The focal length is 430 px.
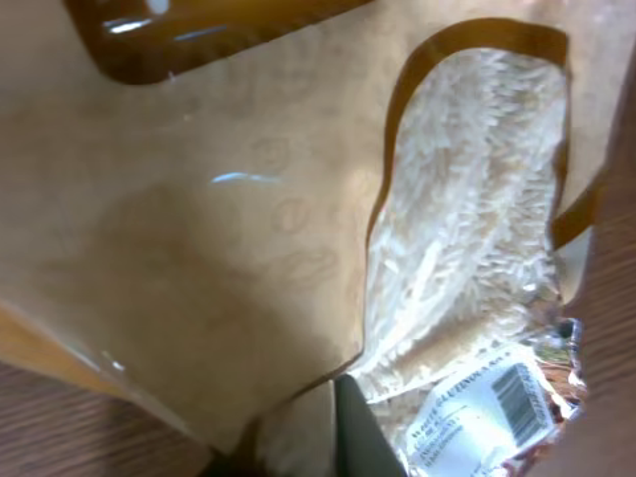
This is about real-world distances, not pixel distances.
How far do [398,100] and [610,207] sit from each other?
0.296ft

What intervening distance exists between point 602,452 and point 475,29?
19.6 centimetres

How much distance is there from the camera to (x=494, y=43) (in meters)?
0.11

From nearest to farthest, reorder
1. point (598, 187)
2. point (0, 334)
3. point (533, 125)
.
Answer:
1. point (0, 334)
2. point (533, 125)
3. point (598, 187)

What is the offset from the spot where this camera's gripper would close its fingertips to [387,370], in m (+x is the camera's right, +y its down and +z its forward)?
(0.021, 0.000, 0.020)

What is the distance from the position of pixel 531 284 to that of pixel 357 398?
73mm

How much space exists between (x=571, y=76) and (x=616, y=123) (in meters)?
0.03

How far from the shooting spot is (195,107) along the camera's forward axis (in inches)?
3.57

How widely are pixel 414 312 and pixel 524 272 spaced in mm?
36

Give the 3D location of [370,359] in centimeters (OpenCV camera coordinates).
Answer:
(1.4, 3.2, 11.3)

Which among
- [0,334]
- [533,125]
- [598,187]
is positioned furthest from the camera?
[598,187]

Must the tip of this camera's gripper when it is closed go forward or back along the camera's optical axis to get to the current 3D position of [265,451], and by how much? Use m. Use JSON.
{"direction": "back", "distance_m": 0.031}

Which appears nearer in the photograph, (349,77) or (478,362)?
(349,77)

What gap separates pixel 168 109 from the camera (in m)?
0.09

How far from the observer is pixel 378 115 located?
10.4cm

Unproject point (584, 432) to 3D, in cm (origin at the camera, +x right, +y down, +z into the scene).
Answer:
(11.4, 8.3, 18.5)

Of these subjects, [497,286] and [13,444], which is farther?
[497,286]

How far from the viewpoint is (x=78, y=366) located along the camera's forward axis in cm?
9.7

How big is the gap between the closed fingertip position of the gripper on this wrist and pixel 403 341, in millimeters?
34

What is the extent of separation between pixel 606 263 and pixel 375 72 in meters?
0.11

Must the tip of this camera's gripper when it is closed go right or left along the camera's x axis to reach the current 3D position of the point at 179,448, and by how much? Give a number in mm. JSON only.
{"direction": "left", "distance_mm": 34}

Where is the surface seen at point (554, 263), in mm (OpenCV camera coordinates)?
(70, 7, 128)

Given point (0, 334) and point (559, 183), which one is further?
point (559, 183)

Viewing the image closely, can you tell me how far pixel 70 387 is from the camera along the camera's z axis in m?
0.10

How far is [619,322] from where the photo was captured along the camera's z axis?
0.550 ft

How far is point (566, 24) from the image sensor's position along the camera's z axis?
4.48 inches

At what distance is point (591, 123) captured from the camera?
12.9 centimetres
